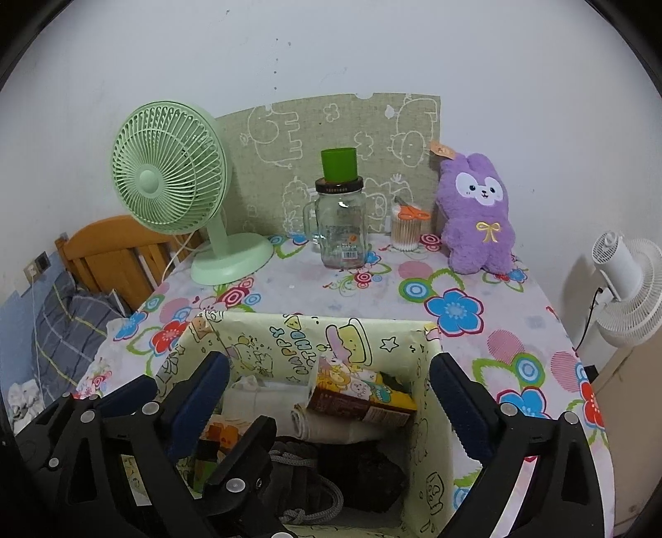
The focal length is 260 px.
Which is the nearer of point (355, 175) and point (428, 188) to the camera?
point (355, 175)

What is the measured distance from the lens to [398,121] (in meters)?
0.39

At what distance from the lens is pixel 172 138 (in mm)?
238

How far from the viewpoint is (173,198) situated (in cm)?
29.0

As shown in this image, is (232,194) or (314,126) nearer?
(314,126)

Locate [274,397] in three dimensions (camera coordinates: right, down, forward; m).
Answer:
(-0.048, 0.100, 0.204)

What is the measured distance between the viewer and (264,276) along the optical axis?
0.43 metres

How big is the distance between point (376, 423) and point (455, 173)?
0.40 meters

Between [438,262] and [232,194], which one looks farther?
[232,194]

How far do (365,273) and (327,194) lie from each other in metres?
0.14

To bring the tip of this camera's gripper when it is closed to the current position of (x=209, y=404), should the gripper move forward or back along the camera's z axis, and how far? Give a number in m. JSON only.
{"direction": "back", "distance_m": 0.044}

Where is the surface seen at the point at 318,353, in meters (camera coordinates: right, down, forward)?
(-0.009, 0.056, 0.200)

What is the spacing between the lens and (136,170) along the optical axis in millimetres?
257

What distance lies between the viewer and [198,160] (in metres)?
0.27

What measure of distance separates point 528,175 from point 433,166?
22.4cm

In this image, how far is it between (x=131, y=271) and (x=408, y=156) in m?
0.88

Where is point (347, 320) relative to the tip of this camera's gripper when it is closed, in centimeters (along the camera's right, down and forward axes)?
(1.2, -1.0, 5.2)

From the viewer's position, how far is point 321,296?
0.37 meters

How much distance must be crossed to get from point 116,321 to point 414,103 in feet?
2.87

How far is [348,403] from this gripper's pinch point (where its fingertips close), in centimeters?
4.5

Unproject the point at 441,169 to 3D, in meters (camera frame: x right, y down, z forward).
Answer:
(0.203, -0.205, 0.395)

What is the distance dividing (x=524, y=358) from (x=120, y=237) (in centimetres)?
98.5

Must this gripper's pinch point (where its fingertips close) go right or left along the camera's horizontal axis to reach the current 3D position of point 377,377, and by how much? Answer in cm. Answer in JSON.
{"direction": "right", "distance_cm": 3.7}

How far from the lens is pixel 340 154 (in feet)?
1.06

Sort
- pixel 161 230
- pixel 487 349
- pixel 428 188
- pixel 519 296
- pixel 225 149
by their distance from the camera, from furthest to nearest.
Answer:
pixel 428 188, pixel 161 230, pixel 519 296, pixel 225 149, pixel 487 349

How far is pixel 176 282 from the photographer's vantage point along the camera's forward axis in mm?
445

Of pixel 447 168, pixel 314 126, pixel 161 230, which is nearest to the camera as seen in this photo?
pixel 161 230
